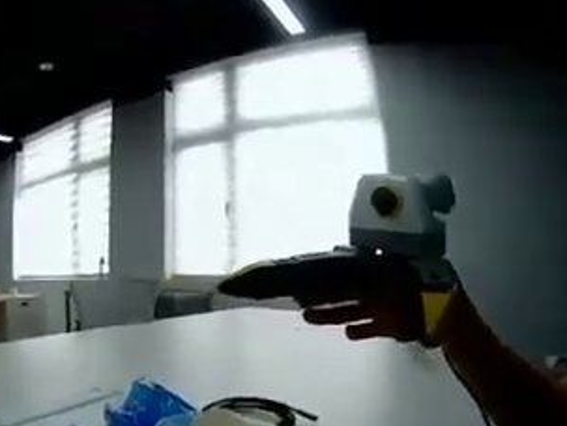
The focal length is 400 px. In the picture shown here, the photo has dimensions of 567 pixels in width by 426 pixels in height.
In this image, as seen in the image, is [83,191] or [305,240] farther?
[83,191]

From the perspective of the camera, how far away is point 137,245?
328.7cm

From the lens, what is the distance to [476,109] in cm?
232.7

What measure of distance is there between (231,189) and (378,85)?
137.0cm

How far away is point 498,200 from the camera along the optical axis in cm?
219.1

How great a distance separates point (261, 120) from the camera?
3019mm

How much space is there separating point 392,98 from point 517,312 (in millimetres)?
1536

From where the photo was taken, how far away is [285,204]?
9.295 ft

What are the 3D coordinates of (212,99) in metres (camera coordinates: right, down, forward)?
(-0.543, -0.973, 3.244)

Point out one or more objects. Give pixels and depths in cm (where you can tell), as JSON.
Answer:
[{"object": "black cable", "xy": [259, 408]}, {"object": "small blue wrapper", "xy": [148, 410], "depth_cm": 39.7}]

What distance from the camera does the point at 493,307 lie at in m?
2.107

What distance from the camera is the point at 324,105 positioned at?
9.250 feet

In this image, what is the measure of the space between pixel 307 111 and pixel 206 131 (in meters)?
0.881

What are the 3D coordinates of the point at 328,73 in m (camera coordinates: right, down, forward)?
(0.379, -1.050, 2.848)

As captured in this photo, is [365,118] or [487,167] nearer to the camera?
[487,167]

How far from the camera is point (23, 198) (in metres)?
4.262

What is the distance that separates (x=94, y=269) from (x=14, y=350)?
3.017 meters

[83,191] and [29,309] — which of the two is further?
[83,191]
